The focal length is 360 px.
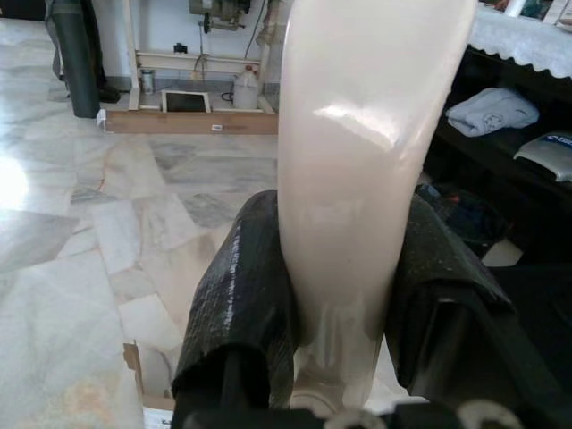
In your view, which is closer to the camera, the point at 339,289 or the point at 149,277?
the point at 339,289

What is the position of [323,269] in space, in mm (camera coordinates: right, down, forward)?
(6, 10, 62)

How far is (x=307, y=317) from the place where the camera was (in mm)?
67

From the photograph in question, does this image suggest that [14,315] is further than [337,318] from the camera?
Yes

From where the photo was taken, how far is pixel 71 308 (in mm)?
927

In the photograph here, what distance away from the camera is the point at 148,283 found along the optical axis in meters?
1.023

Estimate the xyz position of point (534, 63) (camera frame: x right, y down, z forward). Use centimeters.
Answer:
(71.3, -42.0, 104.4)

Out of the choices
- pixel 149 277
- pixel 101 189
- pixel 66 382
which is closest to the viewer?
pixel 66 382

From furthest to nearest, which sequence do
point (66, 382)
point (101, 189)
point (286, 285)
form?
point (101, 189) → point (66, 382) → point (286, 285)

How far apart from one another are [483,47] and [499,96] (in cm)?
19.1

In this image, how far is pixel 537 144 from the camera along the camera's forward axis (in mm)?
1003

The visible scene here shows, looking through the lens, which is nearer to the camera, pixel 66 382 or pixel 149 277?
pixel 66 382

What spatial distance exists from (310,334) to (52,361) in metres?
0.977

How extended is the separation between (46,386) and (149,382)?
0.692 ft

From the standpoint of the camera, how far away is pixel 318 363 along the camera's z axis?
0.073 metres

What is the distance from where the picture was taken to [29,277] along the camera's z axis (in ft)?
3.224

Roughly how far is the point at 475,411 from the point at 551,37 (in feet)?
4.144

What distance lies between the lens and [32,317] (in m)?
0.894

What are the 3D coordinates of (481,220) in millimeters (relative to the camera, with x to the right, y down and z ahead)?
(569, 30, 1060)

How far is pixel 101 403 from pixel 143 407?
0.170 metres

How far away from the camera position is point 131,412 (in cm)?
76.2

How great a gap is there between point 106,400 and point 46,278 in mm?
412

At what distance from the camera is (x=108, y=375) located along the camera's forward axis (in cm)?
81.2
